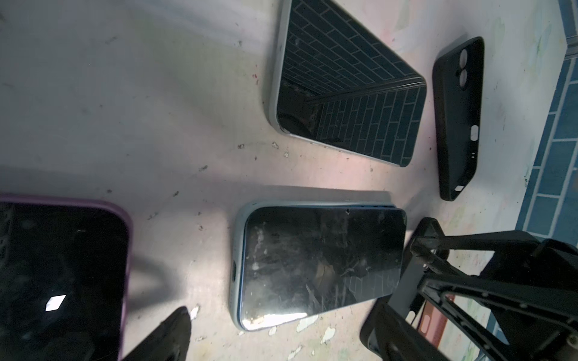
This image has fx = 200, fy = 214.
- As pictured, are the gripper fingers to the left or the right of the pale blue phone case at (238, 250)?
- right
- Right or left — which way should the gripper go to line up with the black-screened phone?
- right
- What's the vertical direction in the image for the gripper to approach the pale blue phone case at (238, 250)?
- up
